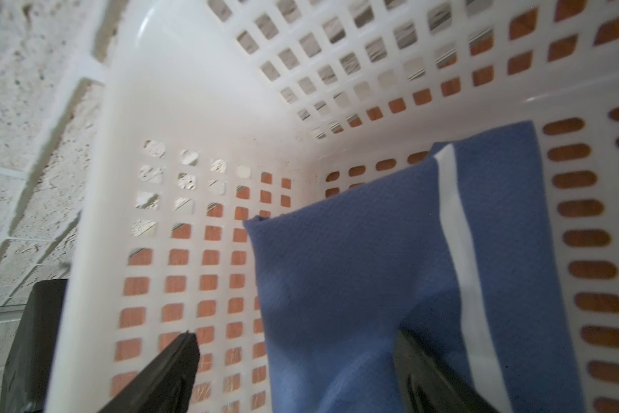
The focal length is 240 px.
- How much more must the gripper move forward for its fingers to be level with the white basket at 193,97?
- The white basket at 193,97: 2.1 in.
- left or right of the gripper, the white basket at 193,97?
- I'm going with left.
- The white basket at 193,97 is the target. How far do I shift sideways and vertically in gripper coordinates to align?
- You'd move 1.9 in to the left and 3.3 in up.
